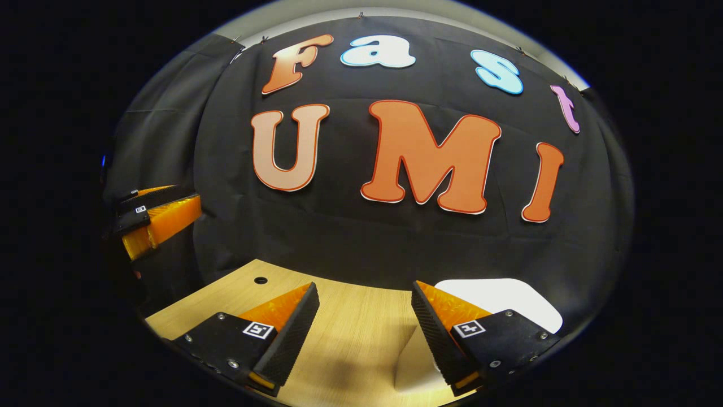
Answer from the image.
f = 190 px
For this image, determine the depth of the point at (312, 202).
Around 54 cm
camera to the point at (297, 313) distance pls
Around 9 cm
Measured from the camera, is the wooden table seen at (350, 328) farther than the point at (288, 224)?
No
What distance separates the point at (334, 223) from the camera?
Around 55 cm
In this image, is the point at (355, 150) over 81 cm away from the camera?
No
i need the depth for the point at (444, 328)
Around 7 cm
